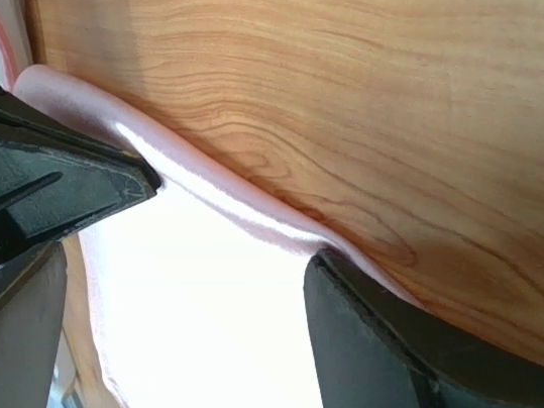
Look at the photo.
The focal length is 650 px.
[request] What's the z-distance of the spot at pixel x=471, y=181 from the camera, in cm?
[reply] 10.8 centimeters
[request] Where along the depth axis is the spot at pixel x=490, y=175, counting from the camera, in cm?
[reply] 10.4 centimeters
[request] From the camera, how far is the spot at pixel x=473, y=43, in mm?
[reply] 100 millimeters
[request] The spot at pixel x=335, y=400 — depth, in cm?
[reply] 12.7 centimeters
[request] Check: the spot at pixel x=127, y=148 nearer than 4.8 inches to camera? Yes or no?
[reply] no
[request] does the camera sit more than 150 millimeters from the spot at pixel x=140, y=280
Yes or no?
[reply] yes
